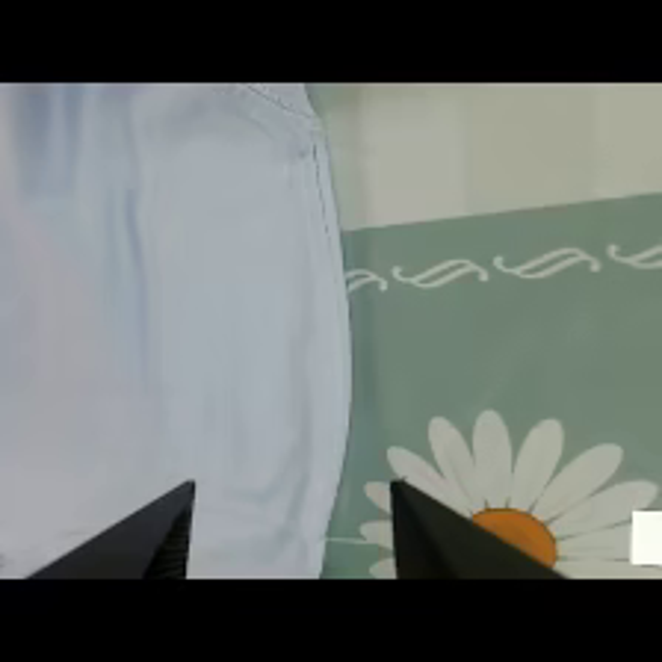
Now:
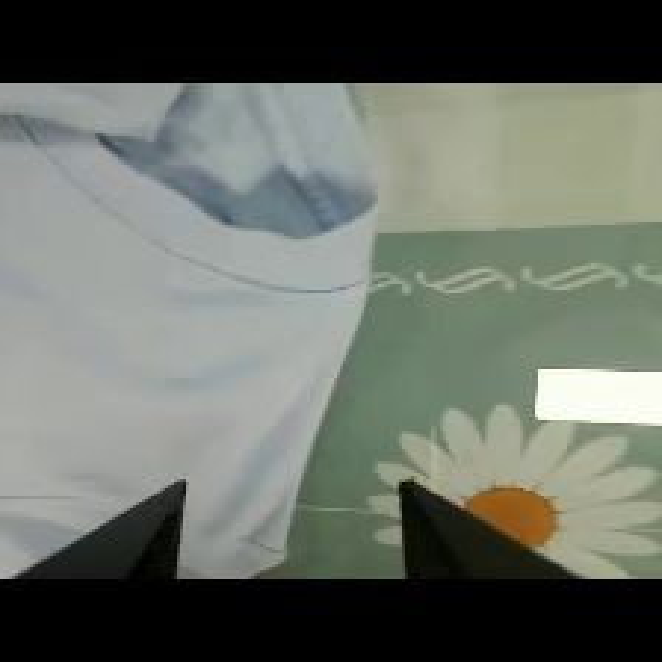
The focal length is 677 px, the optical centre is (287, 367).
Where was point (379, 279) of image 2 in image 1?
[358, 276]
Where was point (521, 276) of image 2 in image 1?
[494, 266]
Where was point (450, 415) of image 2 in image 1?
[436, 423]
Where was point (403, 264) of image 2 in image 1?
[378, 258]
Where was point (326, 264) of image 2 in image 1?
[306, 261]
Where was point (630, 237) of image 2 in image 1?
[597, 222]
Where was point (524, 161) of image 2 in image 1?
[485, 148]
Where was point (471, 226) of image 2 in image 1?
[440, 216]
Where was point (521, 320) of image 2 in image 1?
[498, 315]
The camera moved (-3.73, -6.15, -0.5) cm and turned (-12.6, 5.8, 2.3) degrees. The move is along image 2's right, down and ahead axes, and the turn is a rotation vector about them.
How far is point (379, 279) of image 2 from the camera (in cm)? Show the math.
In image 1: (358, 276)
Lens distortion: small
Without the rotation = (358, 276) rotated by (12.6, -5.8, -2.3) degrees = (284, 116)
Shift in y = 116 - 279 = -163 px
Pixels from centre = 116 - 367 = -251 px
Depth = (focal length · move down - pixels from centre · move ahead) / shift = (677 · (-6.15) - (-251) · (-0.5)) / (-163) = (-4163.55 - 125.5) / (-163) = -4289.05 / (-163) = 26.3 cm
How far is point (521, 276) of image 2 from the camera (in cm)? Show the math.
In image 1: (494, 266)
Lens distortion: small
Without the rotation = (494, 266) rotated by (12.6, -5.8, -2.3) degrees = (424, 103)
Shift in y = 103 - 276 = -173 px
Pixels from centre = 103 - 367 = -264 px
Depth = (focal length · move down - pixels from centre · move ahead) / shift = (677 · (-6.15) - (-264) · (-0.5)) / (-173) = (-4163.55 - 132) / (-173) = -4295.55 / (-173) = 24.8 cm
